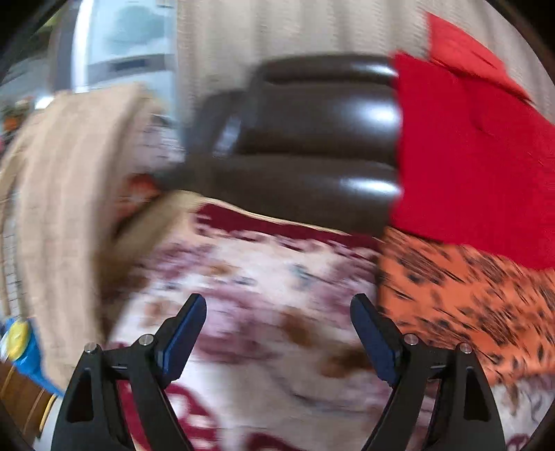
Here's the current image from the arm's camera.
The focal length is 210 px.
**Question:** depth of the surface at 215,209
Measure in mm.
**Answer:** about 531 millimeters

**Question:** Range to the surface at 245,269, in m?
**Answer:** about 0.353 meters

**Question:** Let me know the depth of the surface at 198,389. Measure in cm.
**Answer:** about 17.5 centimeters

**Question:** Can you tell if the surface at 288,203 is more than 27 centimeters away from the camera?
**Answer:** yes

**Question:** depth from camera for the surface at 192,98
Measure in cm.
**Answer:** about 82.5 centimeters

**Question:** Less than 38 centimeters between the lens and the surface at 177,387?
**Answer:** yes

